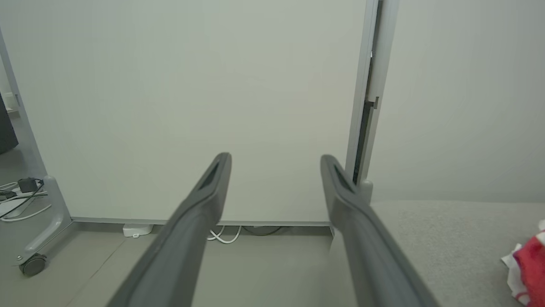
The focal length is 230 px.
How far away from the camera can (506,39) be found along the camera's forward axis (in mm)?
532

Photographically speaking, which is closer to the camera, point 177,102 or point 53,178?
point 177,102

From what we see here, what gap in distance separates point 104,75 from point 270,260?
72.6cm

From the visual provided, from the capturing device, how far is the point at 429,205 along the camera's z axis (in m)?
0.417

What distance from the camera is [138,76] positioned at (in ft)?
1.990

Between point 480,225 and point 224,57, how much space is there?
0.627 meters

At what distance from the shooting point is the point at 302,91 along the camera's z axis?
24.12 inches

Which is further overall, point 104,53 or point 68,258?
point 68,258

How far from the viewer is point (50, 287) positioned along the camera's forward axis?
632mm

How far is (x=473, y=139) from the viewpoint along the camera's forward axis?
646mm

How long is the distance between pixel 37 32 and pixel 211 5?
47.6cm

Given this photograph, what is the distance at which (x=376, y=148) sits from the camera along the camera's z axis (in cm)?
67.3

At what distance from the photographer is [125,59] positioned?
589 millimetres

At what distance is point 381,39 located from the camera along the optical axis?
0.555m

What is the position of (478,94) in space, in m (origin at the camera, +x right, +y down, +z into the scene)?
(0.571, -0.164, 0.592)

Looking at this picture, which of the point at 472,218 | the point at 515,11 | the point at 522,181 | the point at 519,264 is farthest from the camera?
the point at 522,181

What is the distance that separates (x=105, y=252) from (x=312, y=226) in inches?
28.51

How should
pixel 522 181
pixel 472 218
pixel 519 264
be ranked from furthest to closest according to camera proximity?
pixel 522 181 → pixel 472 218 → pixel 519 264

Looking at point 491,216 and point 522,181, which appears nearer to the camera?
point 491,216

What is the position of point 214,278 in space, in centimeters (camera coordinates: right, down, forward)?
(-17.1, 37.0, 67.7)

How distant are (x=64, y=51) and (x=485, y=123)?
1.190 m

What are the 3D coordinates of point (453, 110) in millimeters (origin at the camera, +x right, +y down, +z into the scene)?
(512, -120, 614)

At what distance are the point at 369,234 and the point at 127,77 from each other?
722mm
